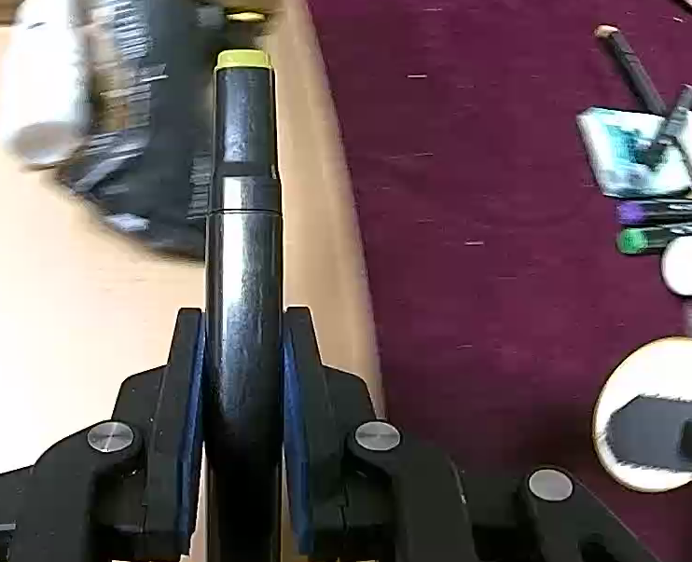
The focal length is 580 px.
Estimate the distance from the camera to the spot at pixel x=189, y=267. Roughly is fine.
~21 centimetres
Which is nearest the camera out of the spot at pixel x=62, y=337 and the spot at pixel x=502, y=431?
the spot at pixel x=62, y=337
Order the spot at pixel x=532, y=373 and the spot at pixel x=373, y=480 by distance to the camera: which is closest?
the spot at pixel x=373, y=480
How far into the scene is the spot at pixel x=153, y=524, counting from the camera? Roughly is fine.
~7 centimetres
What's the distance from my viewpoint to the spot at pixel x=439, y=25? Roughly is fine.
~32 centimetres
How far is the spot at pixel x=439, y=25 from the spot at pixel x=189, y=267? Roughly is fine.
~22 centimetres
